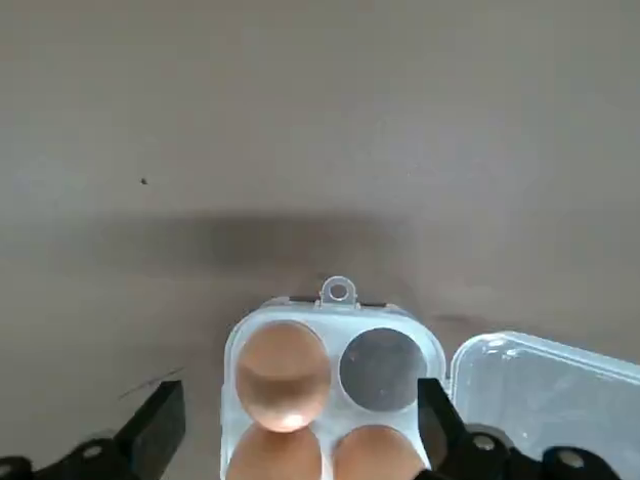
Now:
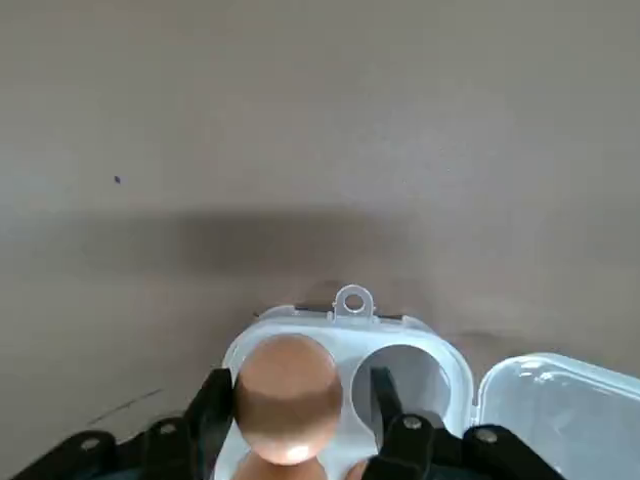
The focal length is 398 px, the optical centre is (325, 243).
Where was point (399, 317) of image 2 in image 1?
[384, 304]
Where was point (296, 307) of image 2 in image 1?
[290, 297]
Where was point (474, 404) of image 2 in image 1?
[447, 378]
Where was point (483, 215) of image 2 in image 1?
[457, 214]
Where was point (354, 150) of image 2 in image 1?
[342, 159]
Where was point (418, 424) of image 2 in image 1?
on the gripper
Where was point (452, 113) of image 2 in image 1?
[428, 124]
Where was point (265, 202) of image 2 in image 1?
[265, 205]
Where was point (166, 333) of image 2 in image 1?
[180, 320]
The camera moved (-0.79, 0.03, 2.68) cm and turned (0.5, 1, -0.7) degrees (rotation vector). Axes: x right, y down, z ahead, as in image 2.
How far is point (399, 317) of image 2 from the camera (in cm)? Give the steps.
Same point in image 1: (384, 304)
Lens distortion: small
Without the rotation = (384, 304) rotated by (-0.5, -1, 0.7) degrees = (376, 308)
Shift in x = 376 − 399 = -23 px
Pixels from centre = 376 − 325 = 51 px
Depth = (focal length × move right − pixels from centre × move ahead) ÷ shift = (398 × (-0.79) − 51 × 2.68) ÷ (-23) = (-314.42 − 136.68) ÷ (-23) = -451.1 ÷ (-23) = 19.6 cm
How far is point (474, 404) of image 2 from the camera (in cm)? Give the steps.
Same point in image 1: (447, 378)
Lens distortion: small
Without the rotation = (447, 378) rotated by (-0.5, -1, 0.7) degrees = (438, 383)
Shift in x = 438 − 474 = -36 px
Pixels from centre = 438 − 325 = 113 px
Depth = (focal length × move right − pixels from centre × move ahead) ÷ shift = (398 × (-0.79) − 113 × 2.68) ÷ (-36) = (-314.42 − 302.84) ÷ (-36) = -617.26 ÷ (-36) = 17.1 cm
